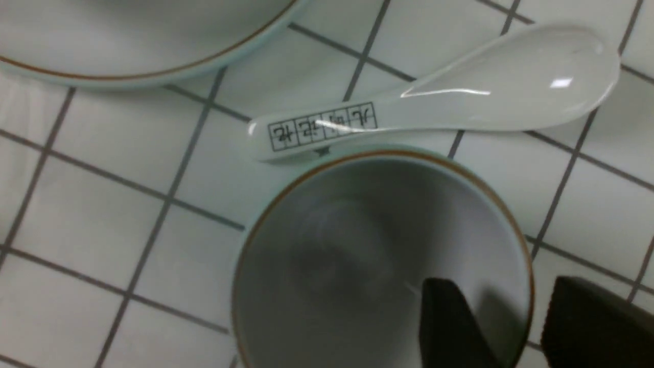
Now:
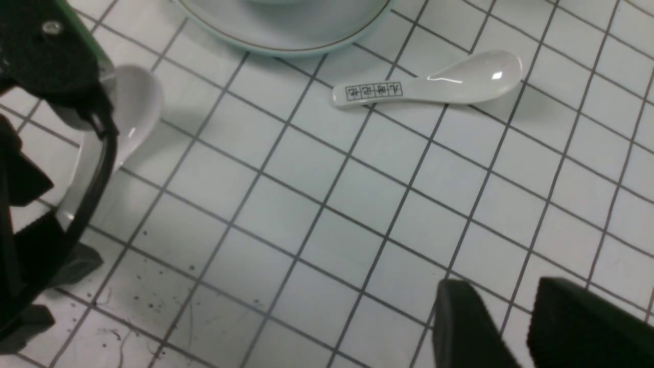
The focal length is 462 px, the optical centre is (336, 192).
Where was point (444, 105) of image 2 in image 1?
[458, 131]
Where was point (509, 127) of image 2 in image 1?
[577, 155]
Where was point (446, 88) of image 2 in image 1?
[460, 105]
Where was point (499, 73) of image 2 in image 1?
[566, 79]
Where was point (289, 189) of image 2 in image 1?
[185, 318]
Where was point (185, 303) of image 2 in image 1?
out of view
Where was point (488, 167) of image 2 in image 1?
[536, 238]
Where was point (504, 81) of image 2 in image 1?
[574, 91]
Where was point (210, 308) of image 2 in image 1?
out of view
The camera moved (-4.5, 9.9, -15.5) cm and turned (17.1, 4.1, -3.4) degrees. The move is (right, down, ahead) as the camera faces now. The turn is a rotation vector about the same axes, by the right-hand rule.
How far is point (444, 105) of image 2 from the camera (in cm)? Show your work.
Same point in image 1: (458, 131)
Lens distortion: small
With the camera's turn undone = (458, 131) rotated by (-17.1, -4.1, 3.4) degrees = (423, 276)
Disparity in y = 276 - 105 = 171 px
Pixels from centre = 276 - 192 = 84 px
Depth = (focal length * move down - pixels from centre * move ahead) / disparity = (462 * 9.9 - 84 * (-15.5)) / 171 = (4573.8 - (-1302)) / 171 = 5875.8 / 171 = 34.4 cm
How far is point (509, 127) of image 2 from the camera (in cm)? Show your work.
Same point in image 1: (577, 155)
Lens distortion: small
With the camera's turn undone = (577, 155) rotated by (-17.1, -4.1, 3.4) degrees = (539, 307)
Disparity in y = 307 - 127 = 180 px
Pixels from centre = 307 - 192 = 115 px
Depth = (focal length * move down - pixels from centre * move ahead) / disparity = (462 * 9.9 - 115 * (-15.5)) / 180 = (4573.8 - (-1782.5)) / 180 = 6356.3 / 180 = 35.3 cm
